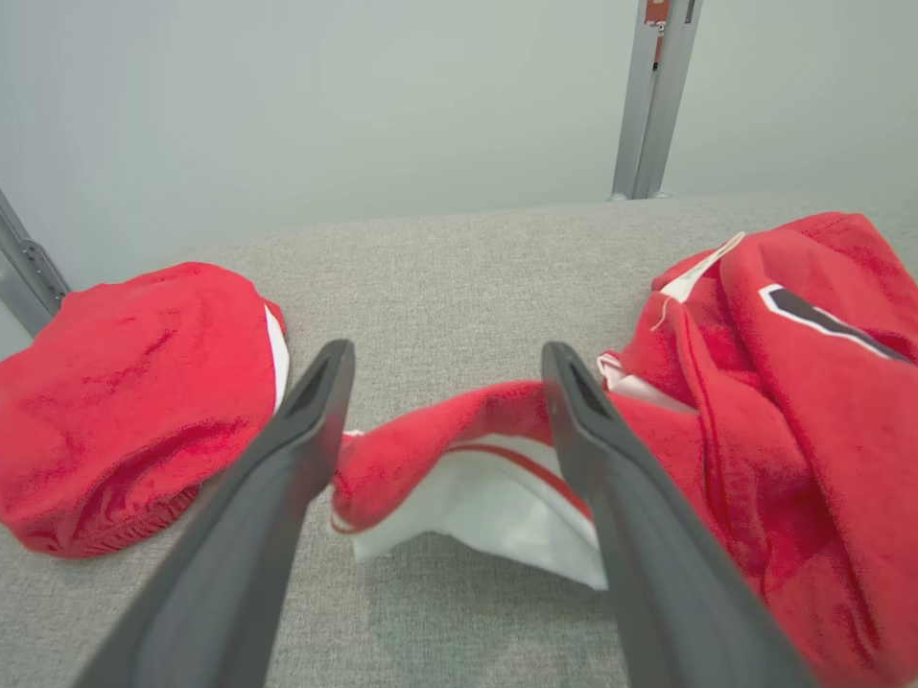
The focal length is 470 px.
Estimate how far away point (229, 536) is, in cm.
6.2
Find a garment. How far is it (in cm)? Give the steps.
Position in the image: (132, 401)
Edge pixels: (2, 522), (242, 277)
Size in pixels = sqrt((242 - 2)^2 + (522 - 277)^2) = 343 px
Actual size: about 16.4 cm
Depth = focal length * actual size / size in pixels = 470 * 16.4 / 343 = 22.5 cm
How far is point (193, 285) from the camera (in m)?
0.277
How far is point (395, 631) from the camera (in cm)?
16.5
